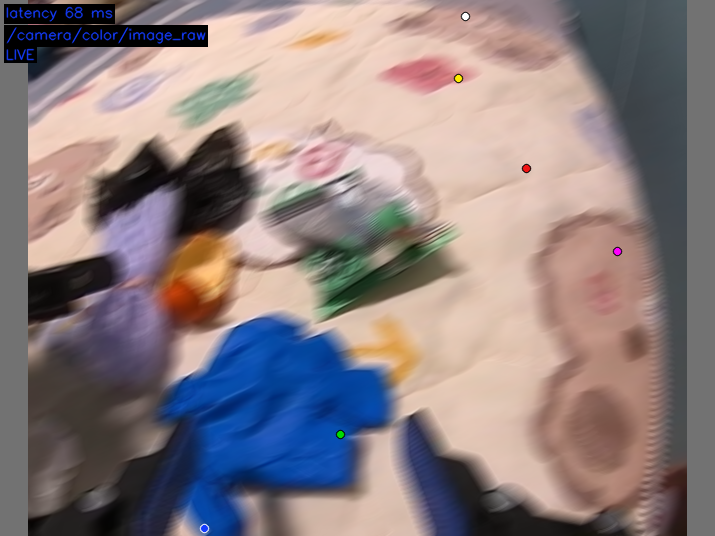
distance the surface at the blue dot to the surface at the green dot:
6.9 cm
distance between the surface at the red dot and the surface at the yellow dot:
14.9 cm
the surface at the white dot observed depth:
47.6 cm
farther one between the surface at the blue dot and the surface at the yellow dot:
the surface at the yellow dot
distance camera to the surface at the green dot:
14.5 cm
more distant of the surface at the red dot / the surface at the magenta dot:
the surface at the red dot
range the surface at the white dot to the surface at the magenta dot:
43.5 cm
